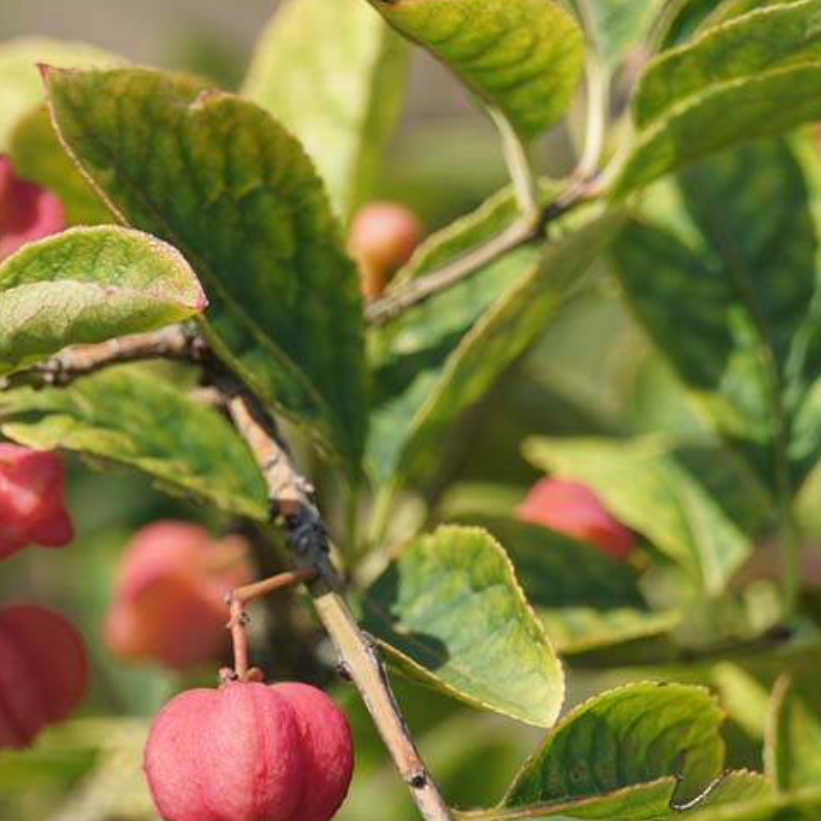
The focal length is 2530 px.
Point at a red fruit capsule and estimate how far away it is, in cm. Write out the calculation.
Location: (248, 761)
Edges: (140, 765), (353, 754)
Size in pixels = sqrt((353 - 140)^2 + (765 - 754)^2) = 213 px
Real size: about 1.5 cm
Depth = focal length * real size / size in pixels = 2530 * 1.5 / 213 = 17.8 cm
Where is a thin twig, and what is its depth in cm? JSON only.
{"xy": [417, 780], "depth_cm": 16.3}
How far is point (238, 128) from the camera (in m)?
0.183
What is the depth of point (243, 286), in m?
0.189
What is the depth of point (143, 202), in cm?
18.1
